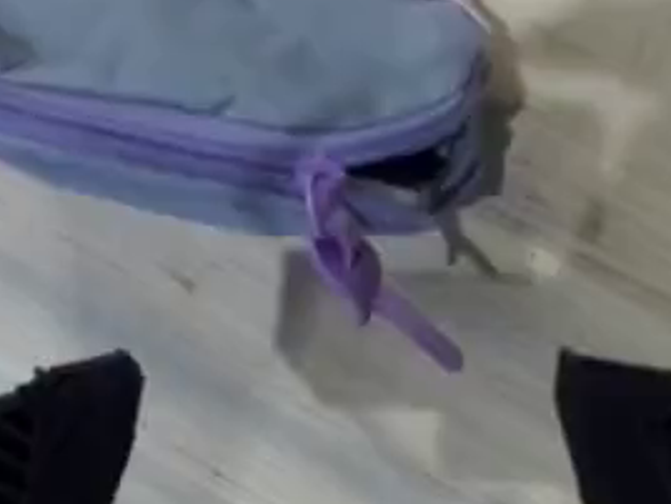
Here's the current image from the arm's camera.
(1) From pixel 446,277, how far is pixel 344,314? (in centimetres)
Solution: Approximately 3.9 centimeters.
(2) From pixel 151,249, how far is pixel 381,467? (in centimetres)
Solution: Approximately 11.6 centimeters.
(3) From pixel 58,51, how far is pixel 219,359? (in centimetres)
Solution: Approximately 13.6 centimeters.
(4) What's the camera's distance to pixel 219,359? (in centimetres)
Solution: It's about 33.9 centimeters away.
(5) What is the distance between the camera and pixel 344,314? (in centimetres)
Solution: Somewhere near 32.3 centimeters.
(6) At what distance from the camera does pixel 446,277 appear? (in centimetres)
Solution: It's roughly 31.1 centimeters from the lens.
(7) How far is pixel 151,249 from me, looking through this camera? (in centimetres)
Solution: Depth: 33.7 centimeters.
